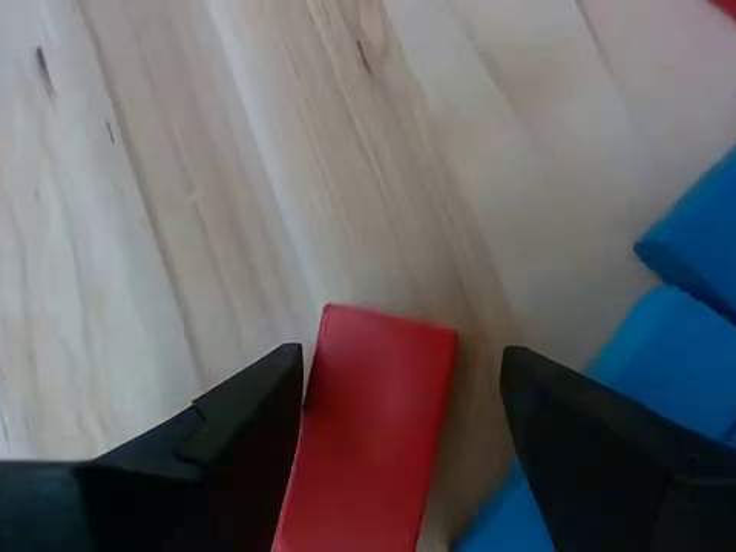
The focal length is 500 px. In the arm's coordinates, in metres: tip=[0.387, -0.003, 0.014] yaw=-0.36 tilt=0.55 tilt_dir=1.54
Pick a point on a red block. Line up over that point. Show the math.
Red block: at (384, 354)
Spot straight below the gripper: (406, 367)
Error right in the image ≈ -0.004 m
Error up in the image ≈ 0.003 m
Image right, in the arm's axes = (cos(yaw), sin(yaw)) = (cos(-0.36), sin(-0.36)) = (0.936, -0.352)
Image up, in the arm's axes = (-sin(yaw), cos(yaw)) = (0.352, 0.936)
Move = error right · image right + error up · image up = -0.004 · (0.936, -0.352) + 0.003 · (0.352, 0.936) = (-0.003, 0.004) m
New position = tip + move = (0.387, -0.003) + (-0.003, 0.004) = (0.384, 0.001) m
Length of the move = √((-0.003)² + 0.004²) = 0.005 m
Already lined up (within 0.02 m)? 0.005 < 0.02, so yes
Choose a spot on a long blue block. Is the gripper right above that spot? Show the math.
Long blue block: at (681, 359)
Spot straight below the gripper: (406, 367)
Error right in the image ≈ 0.055 m
Error up in the image ≈ 0.001 m
Image right, in the arm's axes = (cos(yaw), sin(yaw)) = (cos(-0.36), sin(-0.36)) = (0.936, -0.352)
Image up, in the arm's axes = (-sin(yaw), cos(yaw)) = (0.352, 0.936)
Move = error right · image right + error up · image up = 0.055 · (0.936, -0.352) + 0.001 · (0.352, 0.936) = (0.052, -0.018) m
New position = tip + move = (0.387, -0.003) + (0.052, -0.018) = (0.439, -0.021) m
Length of the move = √(0.052² + (-0.018)²) = 0.055 m
Lined up (within 0.02 m)? 0.055 ≥ 0.02, so no
